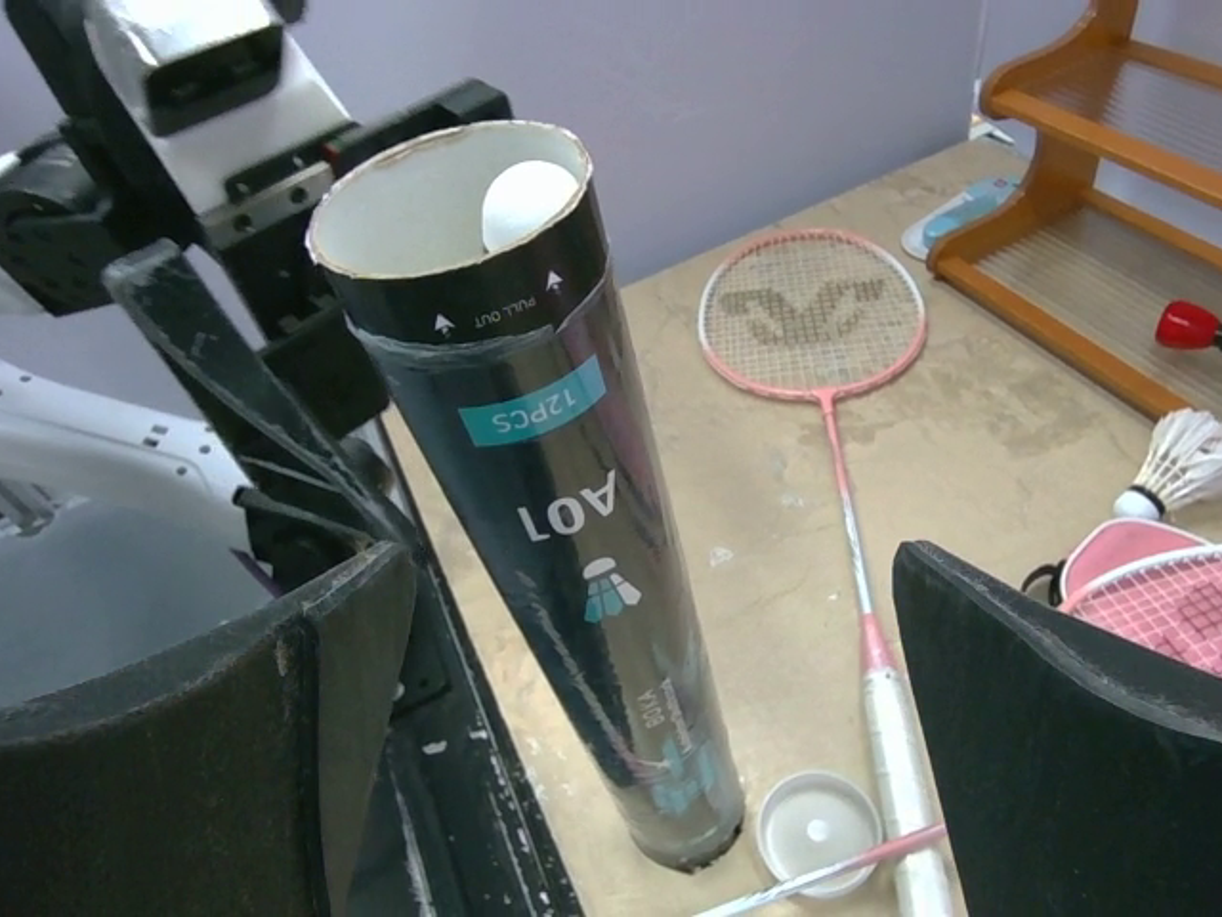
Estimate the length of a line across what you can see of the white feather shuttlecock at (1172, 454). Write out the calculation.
Physical span ≈ 5.8 cm
Endpoints: (1160, 421), (1190, 501)
Span in pixels = sqrt((1190 - 1160)^2 + (501 - 421)^2) = 85 px
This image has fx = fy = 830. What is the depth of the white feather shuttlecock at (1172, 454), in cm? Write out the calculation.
Distance from the camera = focal length * physical span / span in pixels = 830 * 5.8 / 85 = 56.6 cm
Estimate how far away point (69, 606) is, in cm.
64.8
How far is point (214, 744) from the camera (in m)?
0.08
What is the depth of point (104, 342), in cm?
69.3
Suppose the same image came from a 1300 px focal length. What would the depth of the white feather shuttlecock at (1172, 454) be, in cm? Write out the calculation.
Distance from the camera = focal length * physical span / span in pixels = 1300 * 5.8 / 85 = 88.7 cm
